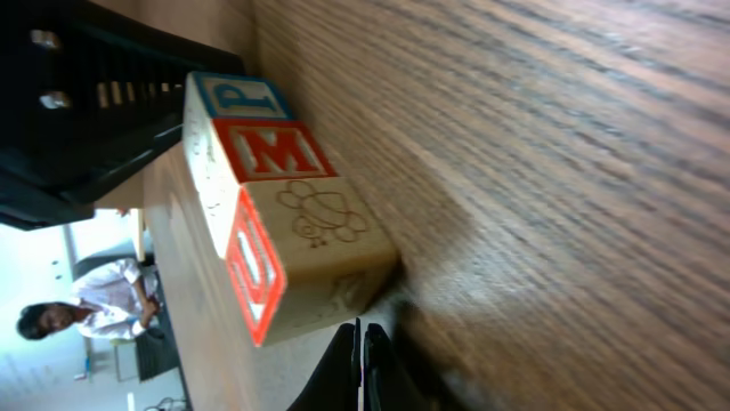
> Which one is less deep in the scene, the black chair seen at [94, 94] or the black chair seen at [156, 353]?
black chair seen at [94, 94]
